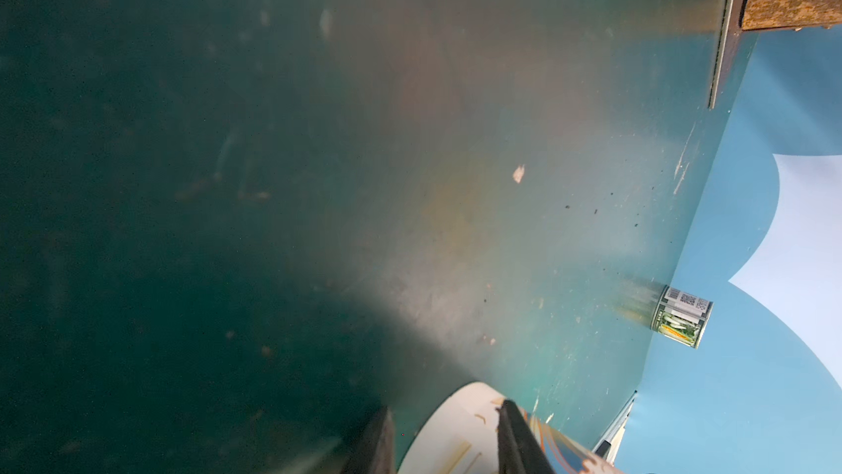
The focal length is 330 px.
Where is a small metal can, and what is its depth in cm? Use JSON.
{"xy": [681, 315], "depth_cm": 46.6}
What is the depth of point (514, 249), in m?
0.117
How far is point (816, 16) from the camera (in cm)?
27.4
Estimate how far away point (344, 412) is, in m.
0.077
